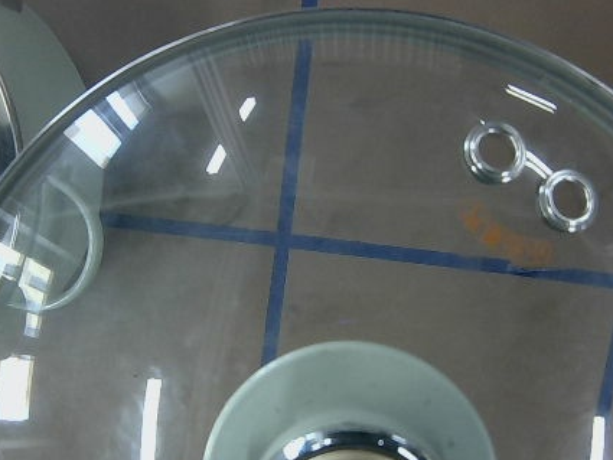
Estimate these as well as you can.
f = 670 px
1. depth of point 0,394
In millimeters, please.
214 mm.
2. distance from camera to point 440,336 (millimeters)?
446 mm.
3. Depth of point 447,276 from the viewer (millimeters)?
448 mm.
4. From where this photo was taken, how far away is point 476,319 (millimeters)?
451 mm.
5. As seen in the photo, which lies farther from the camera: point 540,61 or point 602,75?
Point 602,75.
